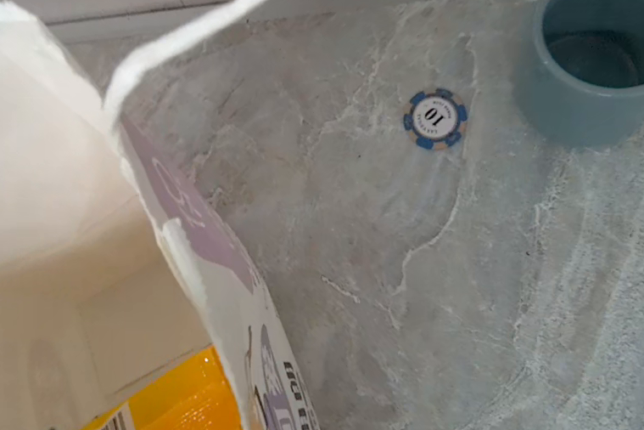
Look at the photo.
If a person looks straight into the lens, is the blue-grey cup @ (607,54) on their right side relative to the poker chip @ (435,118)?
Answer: No
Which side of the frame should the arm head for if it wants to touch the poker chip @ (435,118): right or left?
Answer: Right
